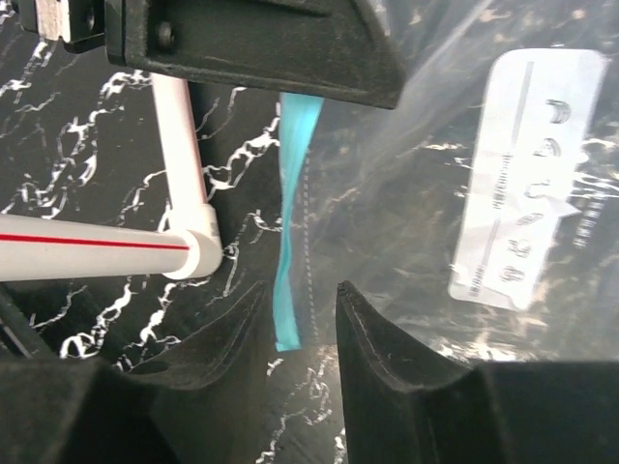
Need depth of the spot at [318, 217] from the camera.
Looks like 303 millimeters.
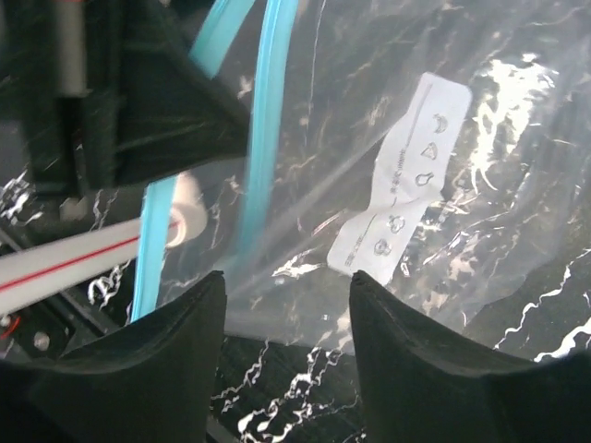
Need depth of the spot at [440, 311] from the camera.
Looks like 317 millimeters.
